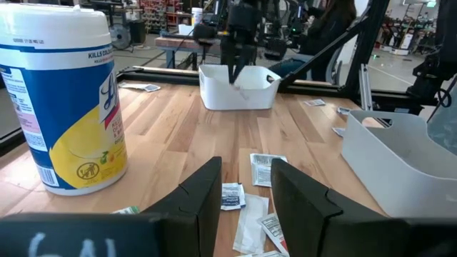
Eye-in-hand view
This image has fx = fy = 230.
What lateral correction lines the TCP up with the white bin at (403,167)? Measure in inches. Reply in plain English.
In the left-right direction, the white bin at (403,167) is displaced from the claw by 7.7 in right.

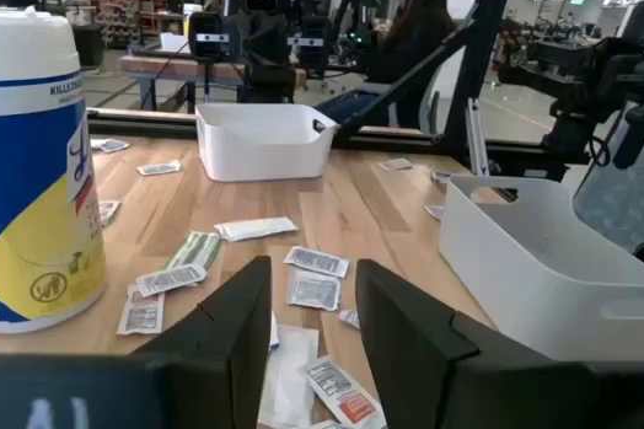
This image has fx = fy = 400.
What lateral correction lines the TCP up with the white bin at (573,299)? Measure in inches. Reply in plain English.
In the left-right direction, the white bin at (573,299) is displaced from the claw by 7.4 in right.

